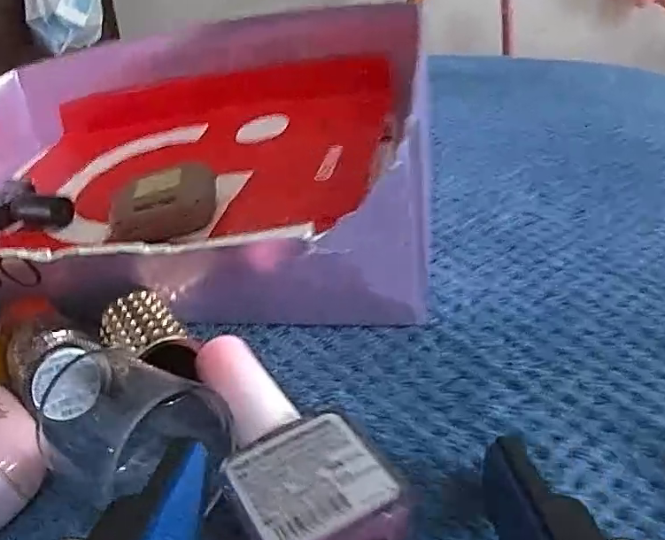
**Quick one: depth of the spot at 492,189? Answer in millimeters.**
Its depth is about 239 mm.

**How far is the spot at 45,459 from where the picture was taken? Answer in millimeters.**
Its depth is about 129 mm.

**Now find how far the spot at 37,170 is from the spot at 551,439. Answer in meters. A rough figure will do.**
Somewhere around 0.37 m.

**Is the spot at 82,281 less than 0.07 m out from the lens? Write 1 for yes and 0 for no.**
0

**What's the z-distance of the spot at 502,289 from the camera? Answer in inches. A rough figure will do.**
About 7 in from the camera.

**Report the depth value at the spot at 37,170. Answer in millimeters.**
The spot at 37,170 sits about 347 mm away.

